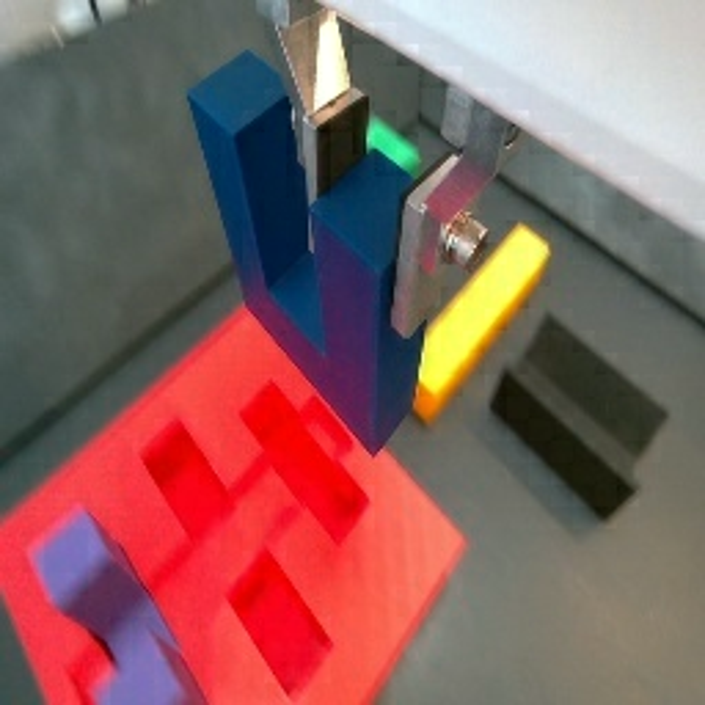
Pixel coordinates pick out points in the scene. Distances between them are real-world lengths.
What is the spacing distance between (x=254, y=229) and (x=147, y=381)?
0.275 meters

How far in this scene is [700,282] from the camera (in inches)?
17.96

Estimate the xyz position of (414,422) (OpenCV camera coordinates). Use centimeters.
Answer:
(6.4, 4.6, 39.6)

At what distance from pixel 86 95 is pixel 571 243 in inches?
20.70

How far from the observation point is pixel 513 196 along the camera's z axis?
54.9 centimetres

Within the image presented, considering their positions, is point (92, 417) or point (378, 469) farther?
point (92, 417)

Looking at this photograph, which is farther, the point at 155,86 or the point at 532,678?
the point at 155,86

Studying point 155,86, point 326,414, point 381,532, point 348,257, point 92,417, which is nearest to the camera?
point 348,257

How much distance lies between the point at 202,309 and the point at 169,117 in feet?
0.479

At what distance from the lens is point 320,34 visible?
12.2 cm

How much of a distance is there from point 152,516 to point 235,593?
0.069 m

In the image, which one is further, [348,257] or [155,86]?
[155,86]

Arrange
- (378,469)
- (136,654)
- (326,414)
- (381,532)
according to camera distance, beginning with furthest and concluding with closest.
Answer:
(326,414) > (378,469) > (381,532) > (136,654)

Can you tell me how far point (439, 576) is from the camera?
282mm

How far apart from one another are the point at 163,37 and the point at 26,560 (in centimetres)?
36.2

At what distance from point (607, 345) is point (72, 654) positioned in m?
0.495

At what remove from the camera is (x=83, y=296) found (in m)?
0.392

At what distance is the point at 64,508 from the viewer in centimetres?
29.4

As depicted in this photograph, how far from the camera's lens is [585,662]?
1.019 feet

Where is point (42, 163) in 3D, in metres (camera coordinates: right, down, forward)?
(-0.262, -0.125, 0.371)

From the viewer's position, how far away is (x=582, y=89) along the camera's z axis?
0.203 feet

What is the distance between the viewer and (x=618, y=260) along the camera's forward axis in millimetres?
495

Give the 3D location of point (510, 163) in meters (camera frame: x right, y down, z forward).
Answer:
(0.215, -0.185, 0.552)
